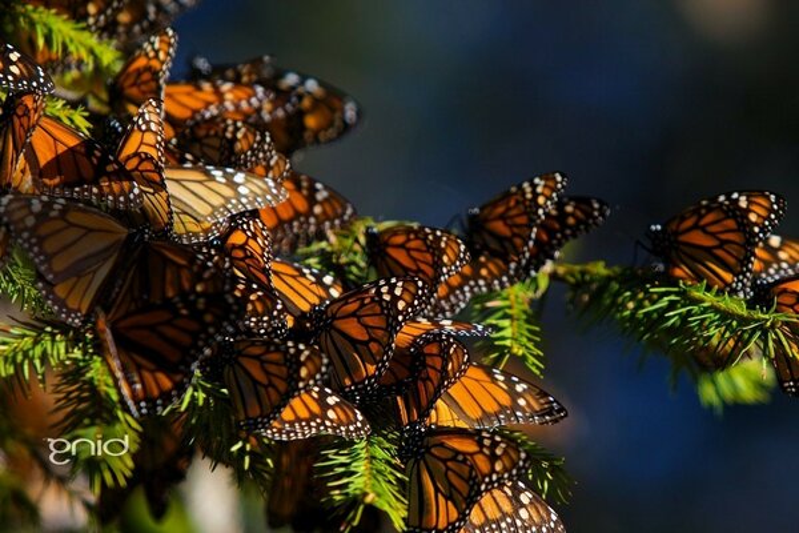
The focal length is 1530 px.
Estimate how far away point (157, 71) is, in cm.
57.9
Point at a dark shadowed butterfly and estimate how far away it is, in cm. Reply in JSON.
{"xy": [164, 323], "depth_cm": 47.4}
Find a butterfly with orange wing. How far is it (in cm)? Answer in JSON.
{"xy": [289, 103], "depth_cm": 63.7}
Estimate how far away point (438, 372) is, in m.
0.506
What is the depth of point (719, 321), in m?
0.561
